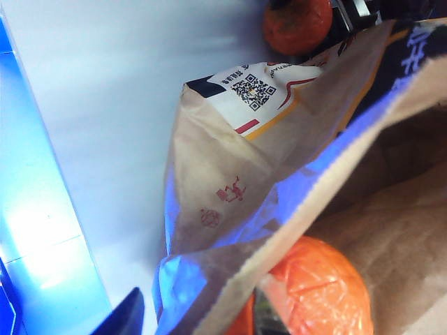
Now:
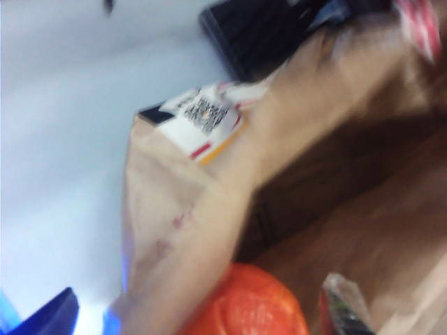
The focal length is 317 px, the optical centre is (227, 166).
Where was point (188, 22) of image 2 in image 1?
hidden
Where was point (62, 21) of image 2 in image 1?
out of view
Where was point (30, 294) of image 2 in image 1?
[104, 236]
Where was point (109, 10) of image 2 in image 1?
out of view
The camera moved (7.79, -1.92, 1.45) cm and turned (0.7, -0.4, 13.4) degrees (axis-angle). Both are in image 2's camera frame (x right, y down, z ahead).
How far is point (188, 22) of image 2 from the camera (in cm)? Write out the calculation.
Match in image 1: hidden, so can't triangulate
Depth ≈ 38.7 cm
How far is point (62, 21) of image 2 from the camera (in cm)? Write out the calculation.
Match in image 1: out of view, so can't triangulate
Depth ≈ 31.6 cm
